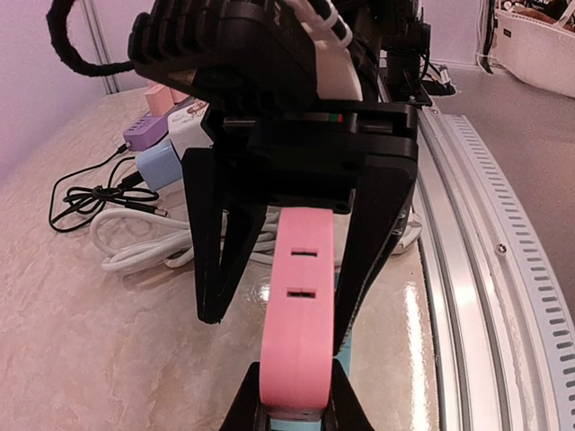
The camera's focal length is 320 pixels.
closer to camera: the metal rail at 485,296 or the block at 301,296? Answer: The block
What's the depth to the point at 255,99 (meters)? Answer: 0.085 m
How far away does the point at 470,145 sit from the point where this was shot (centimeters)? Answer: 36.6 cm
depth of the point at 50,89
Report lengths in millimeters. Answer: 577 mm
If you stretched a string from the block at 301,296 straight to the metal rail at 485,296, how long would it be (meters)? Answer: 0.207 m
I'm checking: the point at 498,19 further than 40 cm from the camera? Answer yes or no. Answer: Yes
